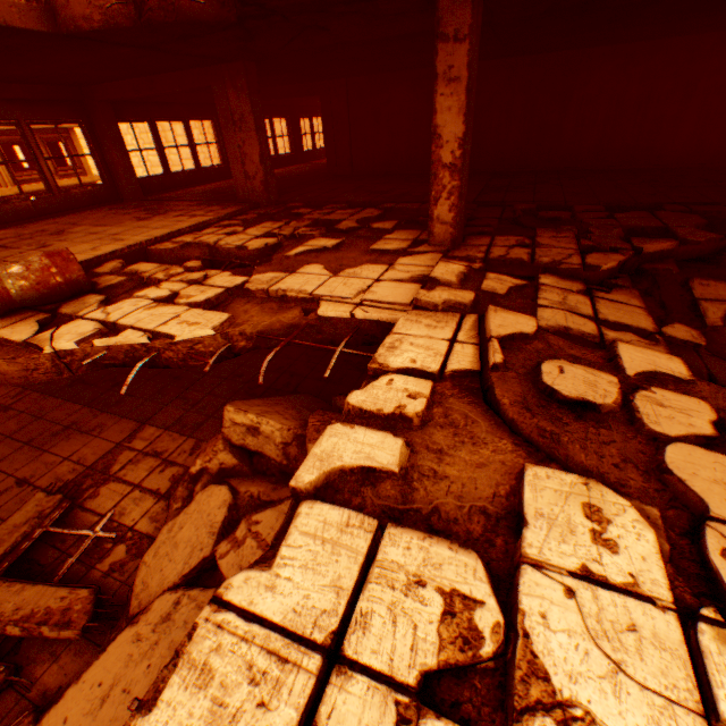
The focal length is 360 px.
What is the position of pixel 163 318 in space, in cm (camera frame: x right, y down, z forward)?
(-202, -46, 369)

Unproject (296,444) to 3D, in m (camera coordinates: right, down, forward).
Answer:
(-0.84, 1.03, 4.59)

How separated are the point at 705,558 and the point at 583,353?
1.70 m

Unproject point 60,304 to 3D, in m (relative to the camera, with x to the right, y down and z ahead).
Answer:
(-3.54, -0.68, 4.25)

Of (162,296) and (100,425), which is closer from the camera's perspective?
(162,296)

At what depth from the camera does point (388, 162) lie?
1195 cm

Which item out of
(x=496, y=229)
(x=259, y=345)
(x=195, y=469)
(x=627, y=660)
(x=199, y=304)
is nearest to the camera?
(x=627, y=660)

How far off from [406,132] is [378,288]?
982cm

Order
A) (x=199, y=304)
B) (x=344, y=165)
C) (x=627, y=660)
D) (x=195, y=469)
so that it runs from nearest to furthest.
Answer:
(x=627, y=660) < (x=199, y=304) < (x=195, y=469) < (x=344, y=165)

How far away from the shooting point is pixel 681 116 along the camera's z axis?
8914mm

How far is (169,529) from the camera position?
438 cm

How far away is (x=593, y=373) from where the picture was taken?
2.57 meters

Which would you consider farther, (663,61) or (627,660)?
(663,61)

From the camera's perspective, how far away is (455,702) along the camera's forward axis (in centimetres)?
118

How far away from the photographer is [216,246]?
6215 mm

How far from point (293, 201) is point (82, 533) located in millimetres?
7654

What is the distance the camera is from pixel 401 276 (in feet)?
13.8

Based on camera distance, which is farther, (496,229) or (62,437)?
(62,437)

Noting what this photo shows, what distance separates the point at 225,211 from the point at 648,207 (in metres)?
8.35

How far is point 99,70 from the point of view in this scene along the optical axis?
711cm

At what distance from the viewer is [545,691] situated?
3.72 ft

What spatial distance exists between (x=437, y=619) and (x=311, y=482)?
849mm

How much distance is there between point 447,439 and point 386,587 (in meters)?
0.95
